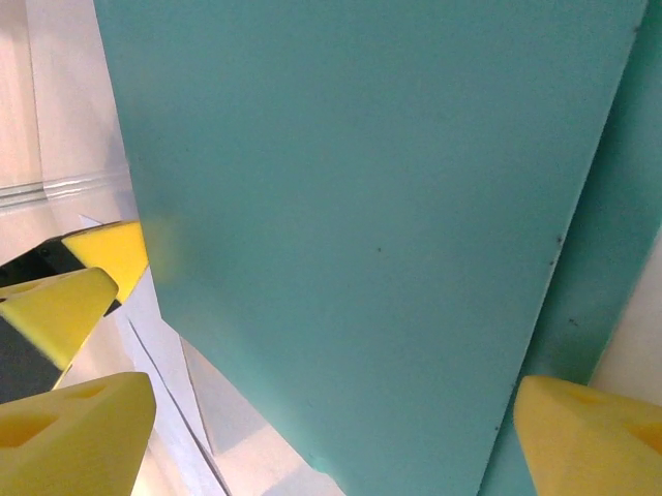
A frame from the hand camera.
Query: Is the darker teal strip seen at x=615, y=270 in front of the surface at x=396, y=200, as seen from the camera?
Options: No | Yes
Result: Yes
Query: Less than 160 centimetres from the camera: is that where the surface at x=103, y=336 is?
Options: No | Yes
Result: Yes
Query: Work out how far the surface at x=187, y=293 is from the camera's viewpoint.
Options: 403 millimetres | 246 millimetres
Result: 246 millimetres
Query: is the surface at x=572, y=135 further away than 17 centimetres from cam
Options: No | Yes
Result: No
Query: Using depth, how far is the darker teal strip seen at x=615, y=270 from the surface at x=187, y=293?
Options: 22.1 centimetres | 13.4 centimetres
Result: 22.1 centimetres
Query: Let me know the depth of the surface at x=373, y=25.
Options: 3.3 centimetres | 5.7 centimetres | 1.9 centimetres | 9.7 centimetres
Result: 9.7 centimetres
